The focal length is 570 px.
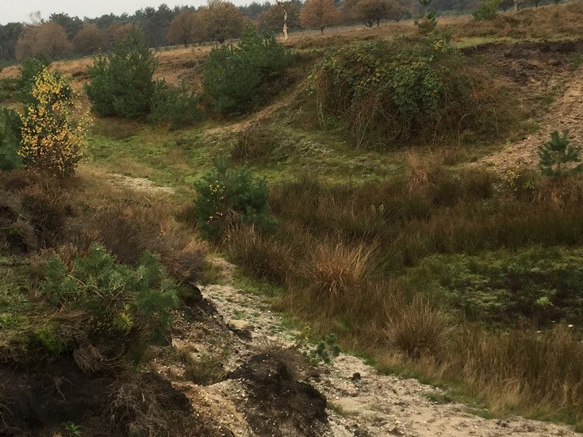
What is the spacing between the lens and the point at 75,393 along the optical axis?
3545mm

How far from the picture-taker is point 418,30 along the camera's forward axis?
21.2 m

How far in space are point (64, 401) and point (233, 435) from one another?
1.11 metres

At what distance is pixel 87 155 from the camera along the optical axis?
1682 cm

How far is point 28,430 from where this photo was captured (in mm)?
3249

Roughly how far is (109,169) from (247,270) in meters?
8.85

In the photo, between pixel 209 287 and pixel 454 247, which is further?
pixel 454 247

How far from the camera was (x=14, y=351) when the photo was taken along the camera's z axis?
3565 millimetres

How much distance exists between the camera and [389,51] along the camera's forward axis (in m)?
17.2

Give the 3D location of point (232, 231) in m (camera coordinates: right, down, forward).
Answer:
(-0.99, 0.21, 9.53)

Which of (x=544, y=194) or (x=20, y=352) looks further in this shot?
(x=544, y=194)

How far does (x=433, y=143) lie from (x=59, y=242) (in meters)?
10.9

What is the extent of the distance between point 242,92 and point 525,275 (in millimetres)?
13763

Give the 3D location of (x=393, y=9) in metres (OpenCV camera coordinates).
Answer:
(8.78, -17.88, 48.86)

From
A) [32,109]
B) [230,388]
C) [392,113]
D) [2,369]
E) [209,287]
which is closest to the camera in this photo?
[2,369]

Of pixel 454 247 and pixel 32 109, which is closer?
pixel 454 247

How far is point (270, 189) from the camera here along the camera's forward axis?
13147 mm

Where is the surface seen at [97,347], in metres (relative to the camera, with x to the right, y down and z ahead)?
(-1.30, 0.87, 3.84)

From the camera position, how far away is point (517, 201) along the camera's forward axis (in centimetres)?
1103

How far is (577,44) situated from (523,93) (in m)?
2.66

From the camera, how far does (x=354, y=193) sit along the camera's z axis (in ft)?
40.2

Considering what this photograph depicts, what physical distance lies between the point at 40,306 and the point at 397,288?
4800 millimetres

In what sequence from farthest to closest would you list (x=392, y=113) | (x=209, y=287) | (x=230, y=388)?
(x=392, y=113)
(x=209, y=287)
(x=230, y=388)
